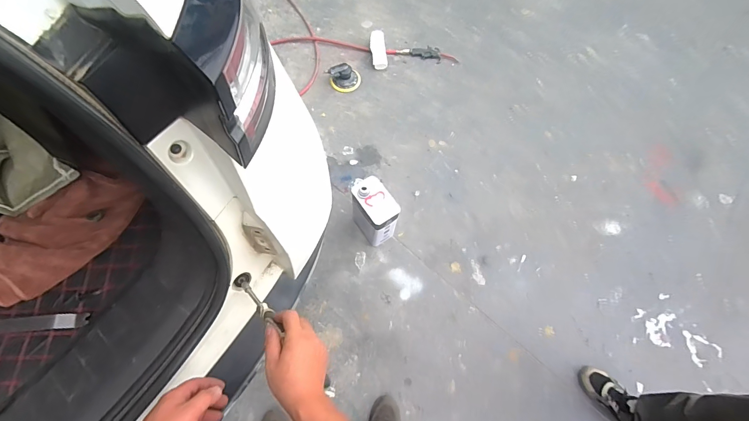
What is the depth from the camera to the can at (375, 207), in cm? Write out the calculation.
Edges: (355, 181), (392, 236)
Actual size parallel to the image plane ≈ 24.3 cm
Size in pixels = √((392 - 355)² + (236 - 181)²) = 66 px
Focal length ≈ 350 px
Depth = focal length × actual size / size in pixels = 350 × 24.3 / 66 = 128.9 cm
